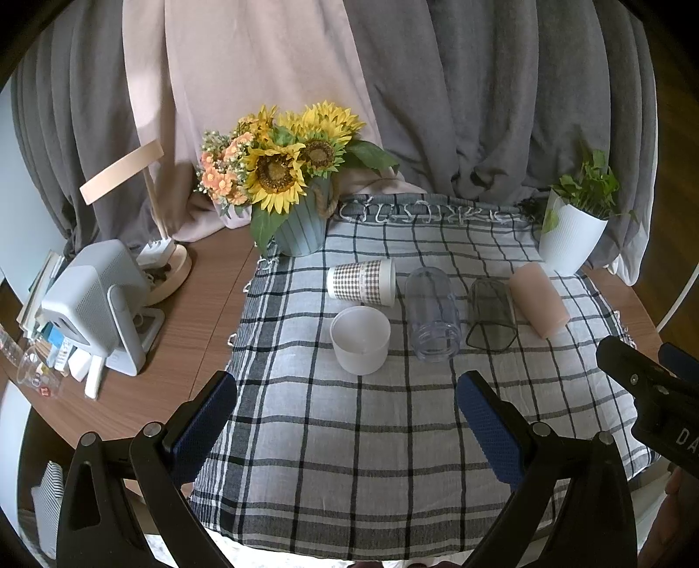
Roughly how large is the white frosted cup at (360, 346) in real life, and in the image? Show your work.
Actual size ≈ 8.2 cm
Endpoints: (360, 306), (360, 375)
Size in pixels = 375 - 306 = 69 px
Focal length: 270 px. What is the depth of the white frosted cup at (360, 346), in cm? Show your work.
Distance = focal length * actual size / size in pixels = 270 * 8.2 / 69 = 32.1 cm
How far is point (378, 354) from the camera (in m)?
0.286
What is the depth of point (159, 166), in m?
0.462
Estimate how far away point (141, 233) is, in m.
0.585
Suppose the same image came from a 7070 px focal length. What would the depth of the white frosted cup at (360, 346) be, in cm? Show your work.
Distance = focal length * actual size / size in pixels = 7070 * 8.2 / 69 = 840.2 cm
